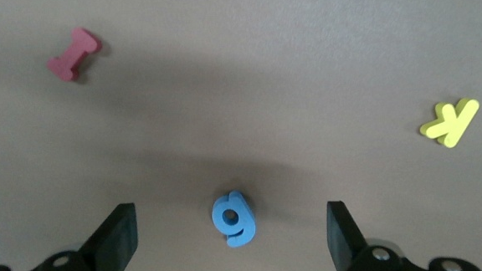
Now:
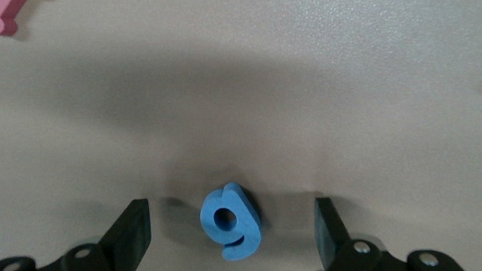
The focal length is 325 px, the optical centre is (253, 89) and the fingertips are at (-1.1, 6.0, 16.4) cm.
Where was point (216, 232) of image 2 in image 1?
[223, 226]
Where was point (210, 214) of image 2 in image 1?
[219, 213]
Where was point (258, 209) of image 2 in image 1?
[254, 208]
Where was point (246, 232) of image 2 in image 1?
[245, 226]
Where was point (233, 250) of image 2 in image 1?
[235, 239]
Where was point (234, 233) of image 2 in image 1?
[236, 227]
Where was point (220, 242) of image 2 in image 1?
[226, 233]
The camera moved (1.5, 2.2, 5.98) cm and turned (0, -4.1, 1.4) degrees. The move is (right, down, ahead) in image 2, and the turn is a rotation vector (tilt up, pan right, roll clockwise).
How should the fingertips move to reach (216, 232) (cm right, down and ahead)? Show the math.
Same point in image 1: (223, 226)
Lens distortion: small
With the camera's turn undone = (223, 226) rotated by (0, 4.1, -1.4) degrees = (250, 226)
Disparity in x = 250 - 216 = 34 px
Pixels from centre = 250 - 253 = -3 px
Depth = (focal length × move right - pixels from centre × move ahead) / disparity = (325 × 1.5 - (-3) × 5.98) / 34 = (487.5 - (-17.94)) / 34 = 505.44 / 34 = 14.9 cm
Right of the camera = (x - centre x) × depth / focal length = (216 - 253) × 14.9 / 325 = -1.7 cm
Down from the camera = (y - centre y) × depth / focal length = (232 - 89) × 14.9 / 325 = 6.6 cm
Offset = (right, down, depth) - fingertips = (-1.7, 6.6, 14.9) - (-1.1, 6.0, 16.4) = (-0.6, 0.6, -1.5) cm
Between the fingers? yes
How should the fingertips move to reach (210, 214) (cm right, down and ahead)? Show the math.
Same point in image 1: (219, 213)
Lens distortion: small
With the camera's turn undone = (219, 213) rotated by (0, 4.1, -1.4) degrees = (245, 213)
Disparity in x = 245 - 210 = 35 px
Pixels from centre = 245 - 253 = -8 px
Depth = (focal length × move right - pixels from centre × move ahead) / disparity = (325 × 1.5 - (-8) × 5.98) / 35 = (487.5 - (-47.84)) / 35 = 535.34 / 35 = 15.3 cm
Right of the camera = (x - centre x) × depth / focal length = (210 - 253) × 15.3 / 325 = -2.0 cm
Down from the camera = (y - centre y) × depth / focal length = (214 - 89) × 15.3 / 325 = 5.9 cm
Offset = (right, down, depth) - fingertips = (-2.0, 5.9, 15.3) - (-1.1, 6.0, 16.4) = (-0.9, -0.1, -1.1) cm
Between the fingers? yes
